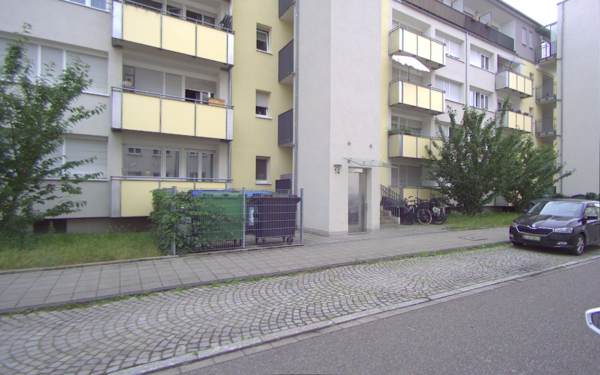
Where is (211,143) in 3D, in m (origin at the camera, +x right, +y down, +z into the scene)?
(-3.63, -1.79, 12.29)

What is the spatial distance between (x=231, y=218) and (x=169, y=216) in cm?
143

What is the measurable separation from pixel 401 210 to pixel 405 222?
1.71 feet

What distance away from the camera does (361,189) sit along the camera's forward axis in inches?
448

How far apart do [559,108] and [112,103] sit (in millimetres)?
30483

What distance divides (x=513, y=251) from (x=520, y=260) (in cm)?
101

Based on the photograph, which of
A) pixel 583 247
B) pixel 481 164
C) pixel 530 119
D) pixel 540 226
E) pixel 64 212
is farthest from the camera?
pixel 530 119

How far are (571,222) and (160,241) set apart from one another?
10767mm

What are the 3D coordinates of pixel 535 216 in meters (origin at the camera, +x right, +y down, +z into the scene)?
(6.75, 0.74, 8.89)

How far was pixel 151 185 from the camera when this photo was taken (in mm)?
10394

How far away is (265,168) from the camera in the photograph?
45.1 feet

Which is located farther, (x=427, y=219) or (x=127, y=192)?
(x=427, y=219)

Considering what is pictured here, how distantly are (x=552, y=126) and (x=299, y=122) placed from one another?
24.2 metres

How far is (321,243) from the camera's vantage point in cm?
879

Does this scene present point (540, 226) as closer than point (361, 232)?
Yes

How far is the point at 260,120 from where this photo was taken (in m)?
13.4

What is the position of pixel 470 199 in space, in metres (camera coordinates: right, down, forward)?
(8.66, 0.50, 15.81)

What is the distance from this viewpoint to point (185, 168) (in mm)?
12560

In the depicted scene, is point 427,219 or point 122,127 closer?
point 122,127

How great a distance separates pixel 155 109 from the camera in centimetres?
1050

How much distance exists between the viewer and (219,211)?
747 cm

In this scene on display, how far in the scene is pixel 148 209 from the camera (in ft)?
33.9

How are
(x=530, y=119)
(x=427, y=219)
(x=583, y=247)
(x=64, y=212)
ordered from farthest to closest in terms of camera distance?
(x=530, y=119) > (x=427, y=219) > (x=583, y=247) > (x=64, y=212)
